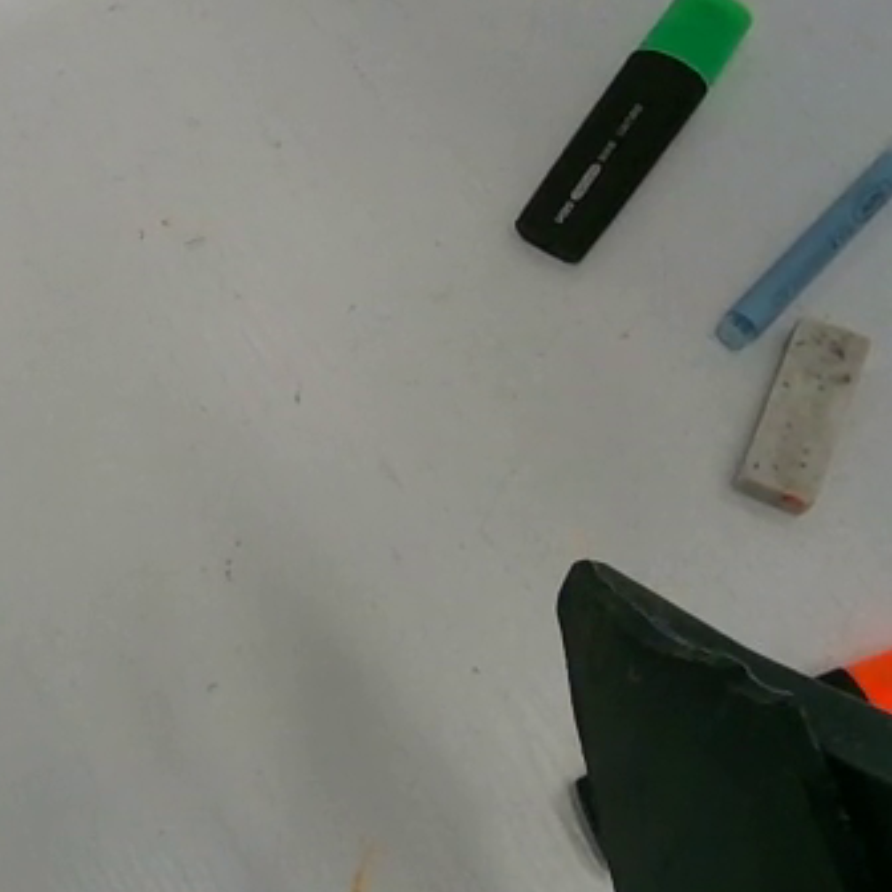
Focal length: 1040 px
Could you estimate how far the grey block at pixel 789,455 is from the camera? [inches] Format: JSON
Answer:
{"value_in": 11.0}
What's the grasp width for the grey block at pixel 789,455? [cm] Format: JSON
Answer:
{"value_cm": 2.0}
